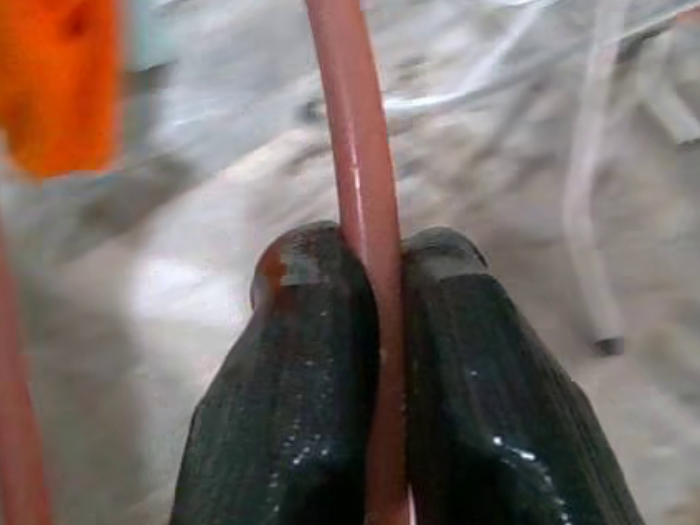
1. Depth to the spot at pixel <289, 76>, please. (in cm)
Approximately 104.3 cm.
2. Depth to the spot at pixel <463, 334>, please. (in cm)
Approximately 6.8 cm.
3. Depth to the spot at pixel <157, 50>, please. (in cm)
Approximately 95.7 cm.
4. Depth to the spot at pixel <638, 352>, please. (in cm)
Approximately 97.3 cm.
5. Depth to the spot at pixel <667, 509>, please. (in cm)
Approximately 87.8 cm.
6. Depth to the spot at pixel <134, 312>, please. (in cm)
Approximately 84.8 cm.
